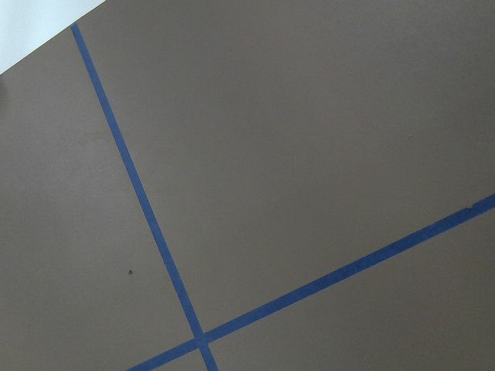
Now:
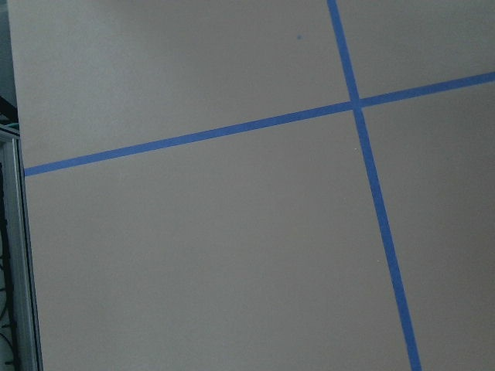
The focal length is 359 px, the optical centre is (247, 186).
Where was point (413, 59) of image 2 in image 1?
[247, 274]
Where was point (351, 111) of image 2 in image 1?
[197, 351]
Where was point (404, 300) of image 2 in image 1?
out of view
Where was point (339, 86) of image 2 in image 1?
[180, 323]
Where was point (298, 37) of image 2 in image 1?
[128, 273]
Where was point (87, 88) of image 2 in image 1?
out of view
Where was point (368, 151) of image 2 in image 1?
out of view
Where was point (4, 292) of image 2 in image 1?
out of view
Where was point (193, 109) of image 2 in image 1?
out of view
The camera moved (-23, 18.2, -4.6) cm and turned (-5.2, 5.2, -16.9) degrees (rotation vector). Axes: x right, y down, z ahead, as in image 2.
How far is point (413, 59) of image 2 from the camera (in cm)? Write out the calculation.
Match in image 1: (247, 274)
Lens distortion: small
Corrected for the turn = (247, 274) rotated by (5.2, -5.2, 16.9) degrees = (194, 233)
Disparity in x = 194 - 413 = -219 px
Pixels from centre = 194 - 247 = -53 px
Depth = (focal length * move right - pixels from centre * move ahead) / disparity = (359 * (-23) - (-53) * (-4.6)) / (-219) = (-8257 - 243.8) / (-219) = -8500.8 / (-219) = 38.8 cm
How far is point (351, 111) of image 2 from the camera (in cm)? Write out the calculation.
Match in image 1: (197, 351)
Lens distortion: small
Corrected for the turn = (197, 351) rotated by (5.2, -5.2, 16.9) degrees = (125, 291)
Disparity in x = 125 - 351 = -226 px
Pixels from centre = 125 - 247 = -122 px
Depth = (focal length * move right - pixels from centre * move ahead) / disparity = (359 * (-23) - (-122) * (-4.6)) / (-226) = (-8257 - 561.2) / (-226) = -8818.2 / (-226) = 39.0 cm
